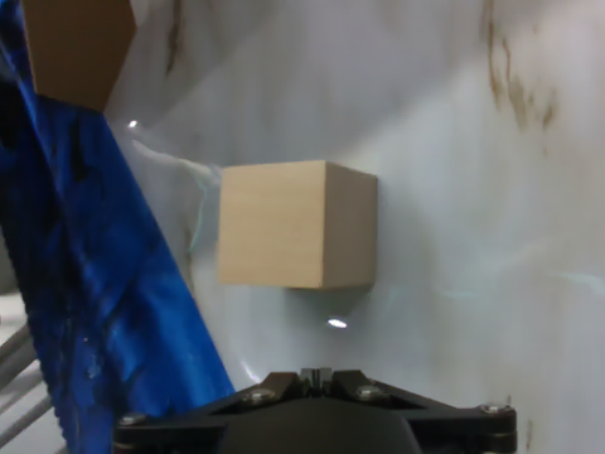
d_depth(the surface at [226, 322], the surface at [344, 276]): 8.3 centimetres.
d_depth(the surface at [351, 117], the surface at [262, 215]): 4.7 centimetres.
d_depth(the surface at [177, 275], the surface at [303, 194]): 11.4 centimetres.
the surface at [164, 395] camera distance: 34.1 centimetres.
estimated 3D distance, the surface at [351, 117] to the surface at [226, 322]: 14.5 centimetres.
